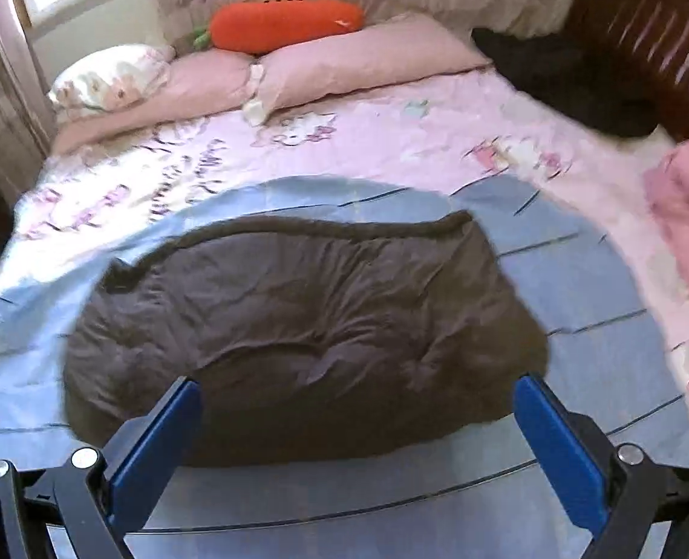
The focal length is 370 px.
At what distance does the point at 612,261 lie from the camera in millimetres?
525

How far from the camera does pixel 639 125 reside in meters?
0.744

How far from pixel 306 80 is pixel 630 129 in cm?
88.9

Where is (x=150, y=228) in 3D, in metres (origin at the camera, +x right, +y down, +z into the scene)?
(-0.372, -0.095, 0.640)

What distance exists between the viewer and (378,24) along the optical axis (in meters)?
1.023

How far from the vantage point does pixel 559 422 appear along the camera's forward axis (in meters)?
0.079

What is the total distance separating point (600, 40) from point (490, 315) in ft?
4.519

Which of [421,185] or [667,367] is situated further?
[421,185]

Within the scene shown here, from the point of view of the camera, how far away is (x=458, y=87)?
2.911 ft

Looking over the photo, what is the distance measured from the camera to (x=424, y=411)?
1.175 feet

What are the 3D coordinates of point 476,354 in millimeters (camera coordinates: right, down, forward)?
(135, 78, 362)

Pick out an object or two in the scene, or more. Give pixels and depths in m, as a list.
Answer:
- pink bedspread (426,143): 0.746 m

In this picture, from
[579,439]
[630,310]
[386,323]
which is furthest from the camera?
[630,310]

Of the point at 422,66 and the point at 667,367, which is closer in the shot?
the point at 667,367

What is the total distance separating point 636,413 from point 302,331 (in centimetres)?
47.7

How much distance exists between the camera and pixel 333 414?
34.8 cm

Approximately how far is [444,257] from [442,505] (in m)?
0.294

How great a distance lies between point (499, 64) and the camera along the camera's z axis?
34.93 inches
